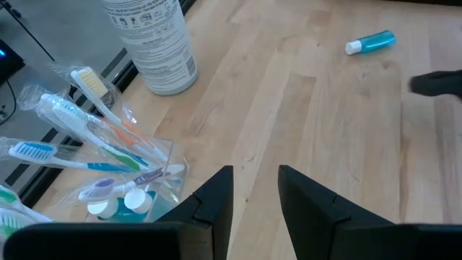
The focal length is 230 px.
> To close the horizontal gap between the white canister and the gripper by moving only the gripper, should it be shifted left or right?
left
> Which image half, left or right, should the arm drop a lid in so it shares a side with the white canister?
left
